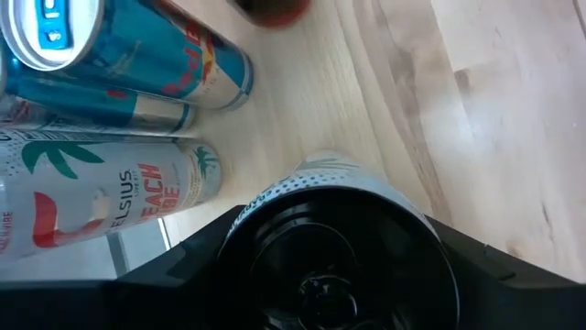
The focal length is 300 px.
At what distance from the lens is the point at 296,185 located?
0.231 ft

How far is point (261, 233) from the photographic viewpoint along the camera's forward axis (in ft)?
0.23

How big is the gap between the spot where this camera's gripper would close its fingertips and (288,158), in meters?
0.12

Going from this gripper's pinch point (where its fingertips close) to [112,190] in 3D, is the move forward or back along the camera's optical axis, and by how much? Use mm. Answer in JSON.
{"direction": "forward", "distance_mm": 32}

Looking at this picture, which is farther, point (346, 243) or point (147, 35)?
point (147, 35)

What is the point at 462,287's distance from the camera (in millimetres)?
69

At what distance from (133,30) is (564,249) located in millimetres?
307

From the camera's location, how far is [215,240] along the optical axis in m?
0.08

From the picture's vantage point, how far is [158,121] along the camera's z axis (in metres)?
0.21

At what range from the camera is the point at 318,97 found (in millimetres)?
219

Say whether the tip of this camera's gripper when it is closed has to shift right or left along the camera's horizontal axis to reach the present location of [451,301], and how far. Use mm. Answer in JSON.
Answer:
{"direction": "right", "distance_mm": 27}

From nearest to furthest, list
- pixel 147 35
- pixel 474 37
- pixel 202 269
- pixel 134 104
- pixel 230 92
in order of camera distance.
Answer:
1. pixel 202 269
2. pixel 147 35
3. pixel 134 104
4. pixel 230 92
5. pixel 474 37

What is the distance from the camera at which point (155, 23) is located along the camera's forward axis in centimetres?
13.0

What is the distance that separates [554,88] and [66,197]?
0.31 meters

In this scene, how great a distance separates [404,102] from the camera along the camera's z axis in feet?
0.80

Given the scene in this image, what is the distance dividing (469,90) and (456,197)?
8.5cm

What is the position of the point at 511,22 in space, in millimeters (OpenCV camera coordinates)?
(161, -108, 219)

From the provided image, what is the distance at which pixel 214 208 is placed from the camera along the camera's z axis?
0.812 feet

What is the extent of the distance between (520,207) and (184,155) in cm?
25.2

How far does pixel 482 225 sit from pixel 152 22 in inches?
10.20

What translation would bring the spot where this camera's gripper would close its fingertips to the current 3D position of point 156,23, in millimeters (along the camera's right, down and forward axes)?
(-72, -83, 21)

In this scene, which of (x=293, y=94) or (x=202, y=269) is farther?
(x=293, y=94)

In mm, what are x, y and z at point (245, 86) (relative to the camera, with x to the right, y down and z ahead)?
(-37, -60, 220)

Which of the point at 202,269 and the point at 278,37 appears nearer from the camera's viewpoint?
the point at 202,269

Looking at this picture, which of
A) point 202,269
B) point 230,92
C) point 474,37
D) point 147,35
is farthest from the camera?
point 474,37

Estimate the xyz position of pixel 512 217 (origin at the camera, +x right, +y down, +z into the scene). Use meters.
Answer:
(0.167, 0.039, 0.227)

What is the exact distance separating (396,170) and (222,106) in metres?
0.15
